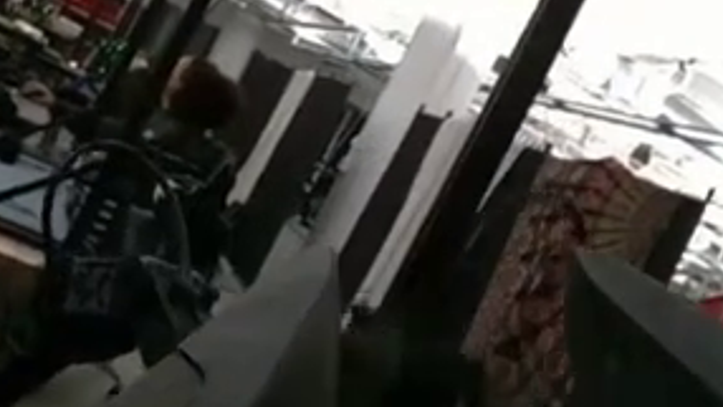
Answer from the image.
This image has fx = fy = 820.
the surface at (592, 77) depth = 4.2 metres
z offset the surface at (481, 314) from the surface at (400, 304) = 2.5 metres
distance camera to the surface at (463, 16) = 4.8 metres
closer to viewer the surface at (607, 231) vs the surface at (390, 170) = the surface at (607, 231)
